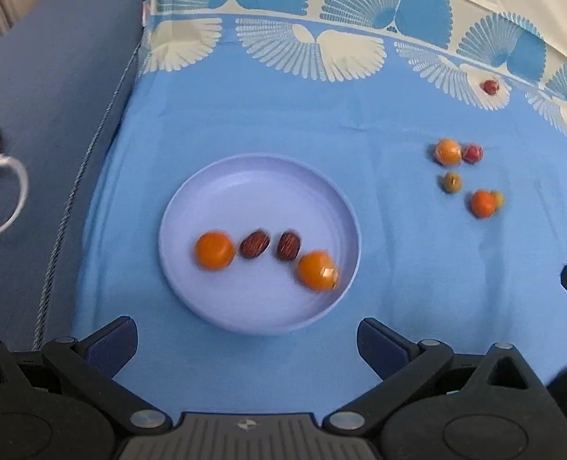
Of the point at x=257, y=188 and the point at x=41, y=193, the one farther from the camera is the point at x=257, y=188.
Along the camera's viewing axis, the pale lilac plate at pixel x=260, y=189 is 374 mm out.
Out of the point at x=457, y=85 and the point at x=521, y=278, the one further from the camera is the point at x=457, y=85.
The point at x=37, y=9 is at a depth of 320 mm.
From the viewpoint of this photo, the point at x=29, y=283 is 226 mm away.
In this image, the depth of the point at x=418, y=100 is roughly 502 mm.
